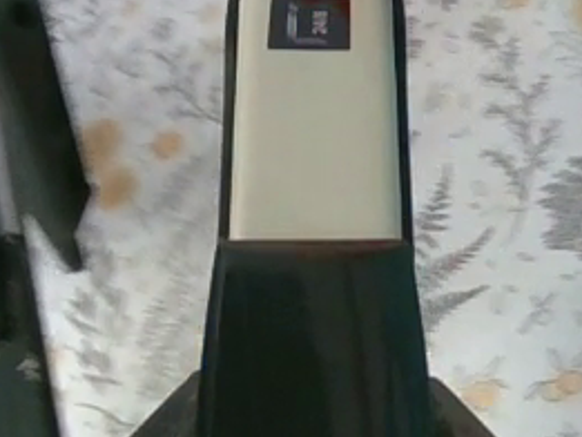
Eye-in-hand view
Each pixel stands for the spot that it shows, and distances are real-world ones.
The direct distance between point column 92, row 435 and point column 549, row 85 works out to twenty-eight centimetres.
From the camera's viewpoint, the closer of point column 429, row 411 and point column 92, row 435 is point column 429, row 411.
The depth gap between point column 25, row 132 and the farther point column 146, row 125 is thirty centimetres.
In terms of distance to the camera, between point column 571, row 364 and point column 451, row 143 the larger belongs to point column 451, row 143.
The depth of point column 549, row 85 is forty-five centimetres.
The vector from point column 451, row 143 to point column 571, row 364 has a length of thirteen centimetres.
